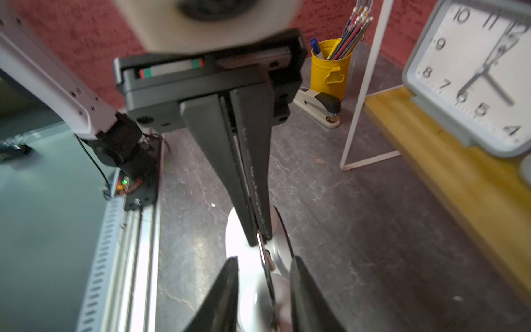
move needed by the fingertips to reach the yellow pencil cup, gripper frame 0.150m right, then 0.070m up, then 0.408m forward
